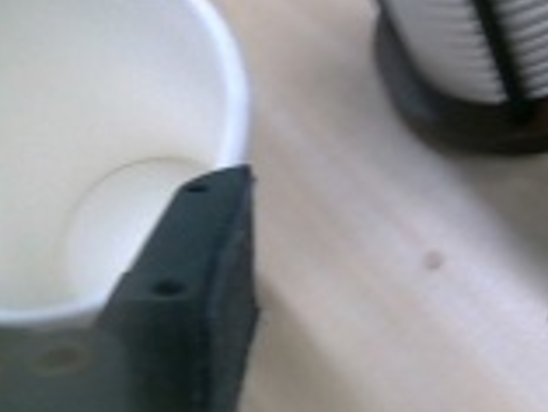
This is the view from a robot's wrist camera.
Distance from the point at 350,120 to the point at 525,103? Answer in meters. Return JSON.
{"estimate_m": 0.069}

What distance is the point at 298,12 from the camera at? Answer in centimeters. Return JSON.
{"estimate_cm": 31.0}

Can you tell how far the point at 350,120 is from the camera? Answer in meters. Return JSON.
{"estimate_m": 0.265}

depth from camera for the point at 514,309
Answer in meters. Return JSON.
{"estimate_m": 0.202}

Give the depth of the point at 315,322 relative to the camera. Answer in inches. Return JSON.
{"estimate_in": 9.0}

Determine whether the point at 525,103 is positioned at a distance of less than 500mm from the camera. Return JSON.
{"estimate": true}

